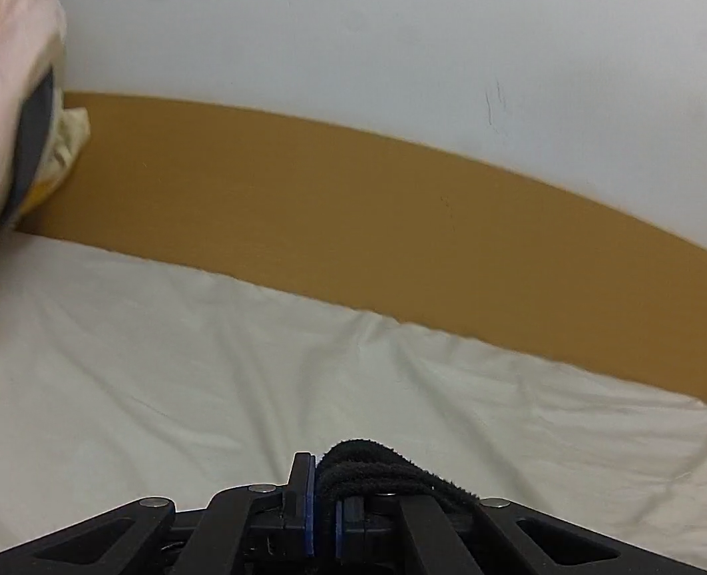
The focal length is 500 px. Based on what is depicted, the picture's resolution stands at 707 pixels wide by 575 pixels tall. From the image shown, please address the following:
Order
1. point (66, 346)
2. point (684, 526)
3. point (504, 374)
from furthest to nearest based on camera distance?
point (504, 374), point (66, 346), point (684, 526)

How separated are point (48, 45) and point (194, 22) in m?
0.226

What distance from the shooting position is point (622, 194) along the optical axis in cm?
54.8

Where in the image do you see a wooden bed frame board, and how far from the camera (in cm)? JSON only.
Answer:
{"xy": [385, 218], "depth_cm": 55.6}

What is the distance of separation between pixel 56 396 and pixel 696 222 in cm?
73.7

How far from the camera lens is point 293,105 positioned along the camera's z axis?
1.882 ft

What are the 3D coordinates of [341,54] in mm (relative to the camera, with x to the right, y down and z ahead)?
(-11, -286, 559)

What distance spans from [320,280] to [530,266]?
244mm

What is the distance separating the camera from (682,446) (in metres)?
0.413

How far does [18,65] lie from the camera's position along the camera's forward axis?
0.335m

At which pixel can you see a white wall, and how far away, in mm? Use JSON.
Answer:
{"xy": [385, 5], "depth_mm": 545}

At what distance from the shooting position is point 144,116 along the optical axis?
0.566m

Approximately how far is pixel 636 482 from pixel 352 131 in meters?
0.458

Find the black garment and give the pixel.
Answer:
(372, 468)

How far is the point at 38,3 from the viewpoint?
1.368ft

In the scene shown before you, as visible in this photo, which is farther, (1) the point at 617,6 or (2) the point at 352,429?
(1) the point at 617,6

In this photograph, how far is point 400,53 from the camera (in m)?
0.552

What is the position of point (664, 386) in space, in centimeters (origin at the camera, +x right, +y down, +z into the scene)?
(40.3, 11.5, 54.0)

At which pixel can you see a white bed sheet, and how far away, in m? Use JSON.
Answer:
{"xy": [186, 392], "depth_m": 0.379}

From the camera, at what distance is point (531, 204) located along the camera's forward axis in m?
0.532

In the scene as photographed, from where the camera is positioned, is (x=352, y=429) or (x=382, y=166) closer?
(x=352, y=429)
